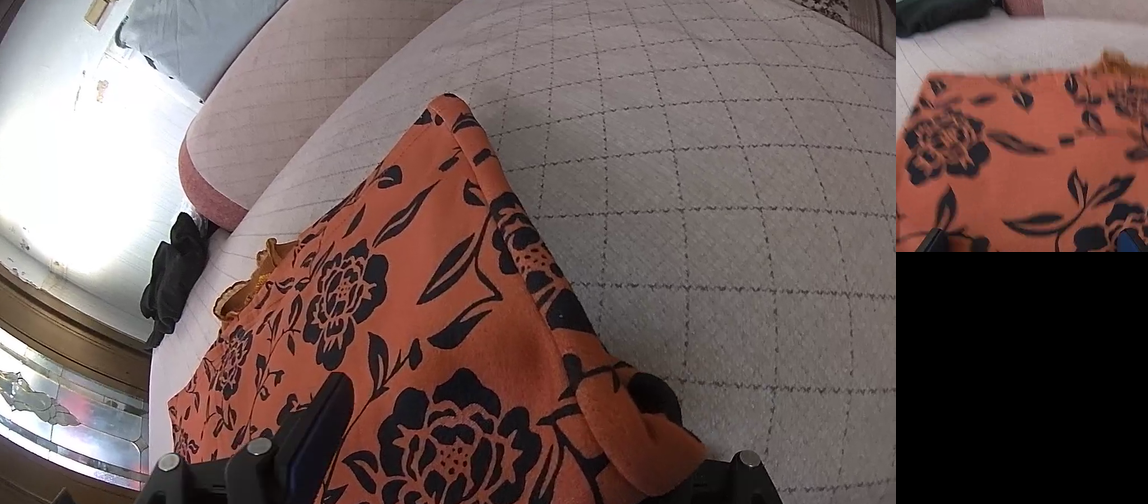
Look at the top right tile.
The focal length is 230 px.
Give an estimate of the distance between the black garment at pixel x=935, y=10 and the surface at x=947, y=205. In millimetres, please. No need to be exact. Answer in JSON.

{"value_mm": 456}

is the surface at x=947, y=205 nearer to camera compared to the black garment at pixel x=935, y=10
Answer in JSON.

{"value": true}

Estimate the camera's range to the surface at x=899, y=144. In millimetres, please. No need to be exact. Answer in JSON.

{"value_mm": 168}

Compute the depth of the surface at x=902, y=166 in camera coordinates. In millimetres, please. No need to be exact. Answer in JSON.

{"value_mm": 153}

